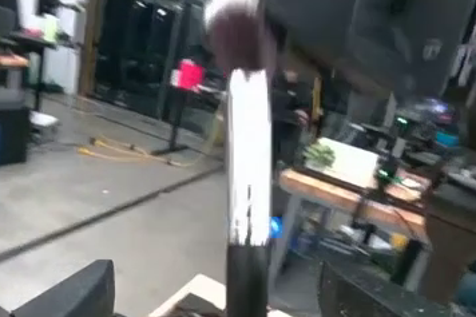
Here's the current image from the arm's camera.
> Relative to the gripper, how far over to the left or right is the thin brush at (x=244, y=229)? Give it in m.
0.006 metres right.
> How far in front of the tool tip does the thin brush at (x=244, y=229) sit along the gripper's pointing direction, ignoring sideways offset? Give it in m.
0.013 metres.
